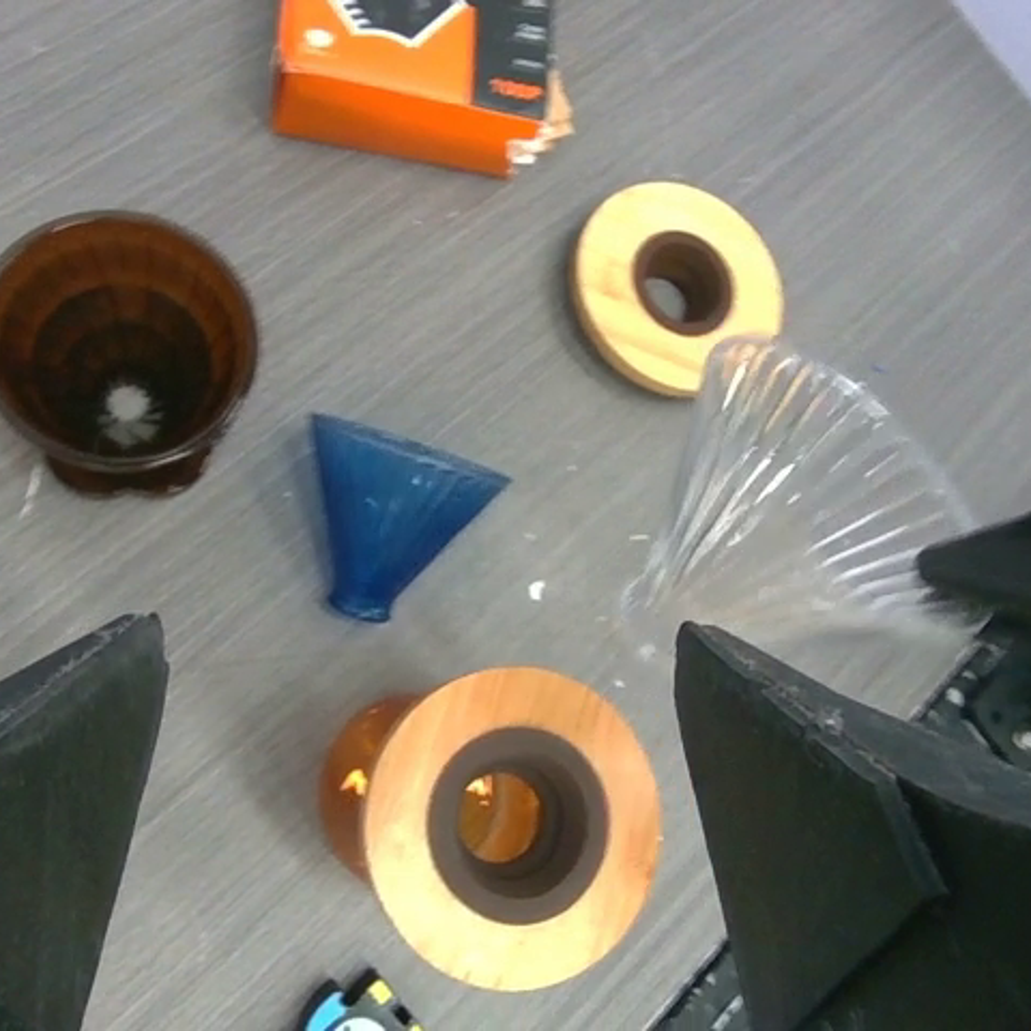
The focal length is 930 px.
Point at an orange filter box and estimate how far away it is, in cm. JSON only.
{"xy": [415, 80], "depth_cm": 44.4}
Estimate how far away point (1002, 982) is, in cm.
6.5
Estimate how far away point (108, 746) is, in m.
0.123
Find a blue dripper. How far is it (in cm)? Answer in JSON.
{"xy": [409, 492], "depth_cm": 41.5}
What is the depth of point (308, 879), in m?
0.410
